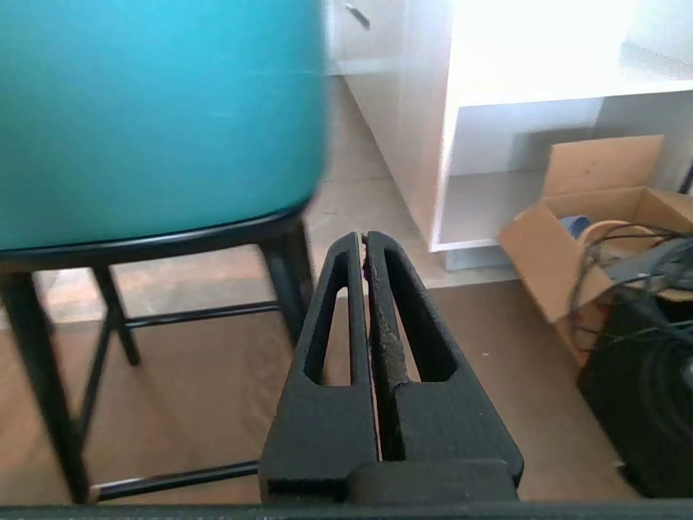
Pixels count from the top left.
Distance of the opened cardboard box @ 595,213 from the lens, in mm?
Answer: Estimated at 1071 mm.
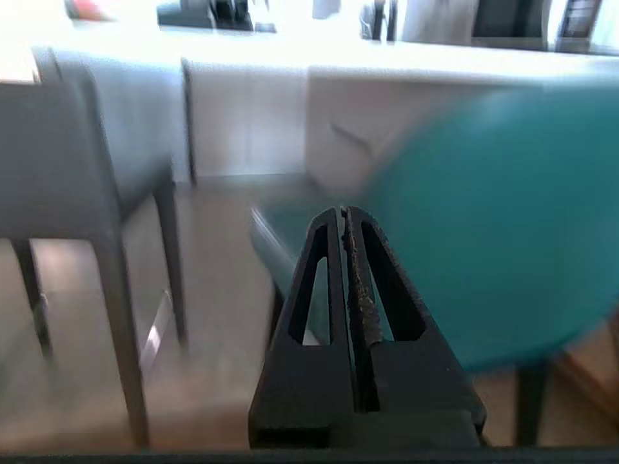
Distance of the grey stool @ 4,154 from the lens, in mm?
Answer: Estimated at 582 mm.
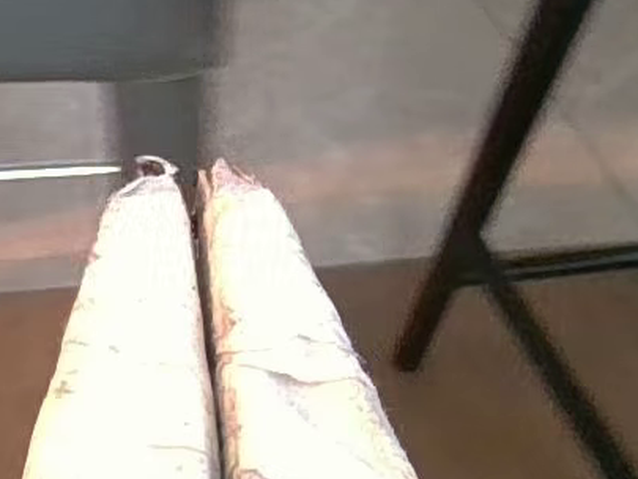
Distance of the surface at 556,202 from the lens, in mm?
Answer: Estimated at 1239 mm.
